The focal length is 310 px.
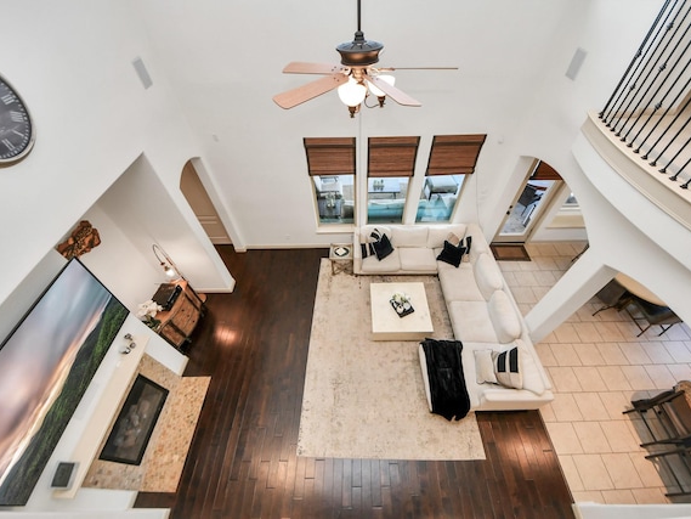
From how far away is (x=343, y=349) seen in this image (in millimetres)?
5201

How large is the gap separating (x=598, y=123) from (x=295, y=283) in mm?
5135

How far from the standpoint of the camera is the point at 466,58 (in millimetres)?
4280

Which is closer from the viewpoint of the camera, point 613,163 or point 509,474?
point 613,163

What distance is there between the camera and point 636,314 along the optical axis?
17.4 ft

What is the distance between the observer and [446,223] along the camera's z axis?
266 inches

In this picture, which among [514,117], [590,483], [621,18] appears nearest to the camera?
[621,18]

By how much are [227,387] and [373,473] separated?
8.05 feet

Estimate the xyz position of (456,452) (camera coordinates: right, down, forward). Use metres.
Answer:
(1.48, 2.57, 4.10)

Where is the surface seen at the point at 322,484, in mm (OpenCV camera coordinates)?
(-282, 2830, 3959)

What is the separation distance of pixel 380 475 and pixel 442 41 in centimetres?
575

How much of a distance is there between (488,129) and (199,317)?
231 inches

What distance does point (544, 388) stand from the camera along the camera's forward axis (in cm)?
403

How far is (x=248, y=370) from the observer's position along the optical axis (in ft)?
16.5

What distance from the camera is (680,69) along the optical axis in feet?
10.1

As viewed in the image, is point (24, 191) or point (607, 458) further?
point (607, 458)

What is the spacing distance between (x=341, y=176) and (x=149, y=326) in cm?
407

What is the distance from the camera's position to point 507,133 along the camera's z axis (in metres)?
5.07

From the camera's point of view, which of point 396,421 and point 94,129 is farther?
point 396,421

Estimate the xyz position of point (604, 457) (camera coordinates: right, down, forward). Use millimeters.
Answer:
(3410, 2606, 3979)

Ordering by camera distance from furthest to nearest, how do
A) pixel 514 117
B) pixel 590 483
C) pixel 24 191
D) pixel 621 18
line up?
pixel 514 117, pixel 590 483, pixel 621 18, pixel 24 191

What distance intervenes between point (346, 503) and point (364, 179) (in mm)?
4905

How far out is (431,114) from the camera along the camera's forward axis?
4899 mm
